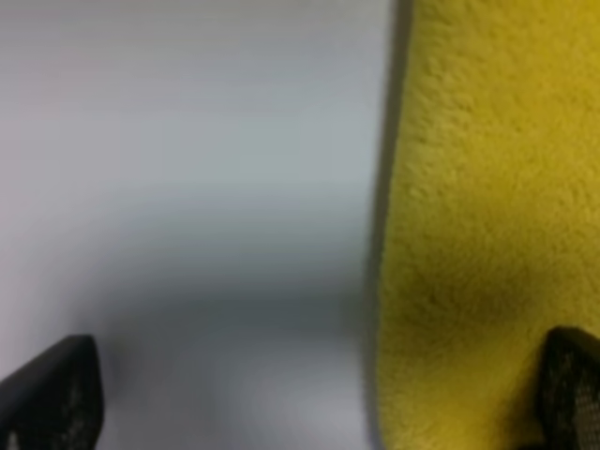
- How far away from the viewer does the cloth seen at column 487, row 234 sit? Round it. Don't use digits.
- Eleven centimetres
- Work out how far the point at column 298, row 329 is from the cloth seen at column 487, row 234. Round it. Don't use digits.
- Four centimetres
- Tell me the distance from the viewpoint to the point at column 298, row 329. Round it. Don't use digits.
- Twelve centimetres
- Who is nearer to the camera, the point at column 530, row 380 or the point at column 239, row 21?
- The point at column 239, row 21
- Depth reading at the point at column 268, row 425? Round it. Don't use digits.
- Thirteen centimetres
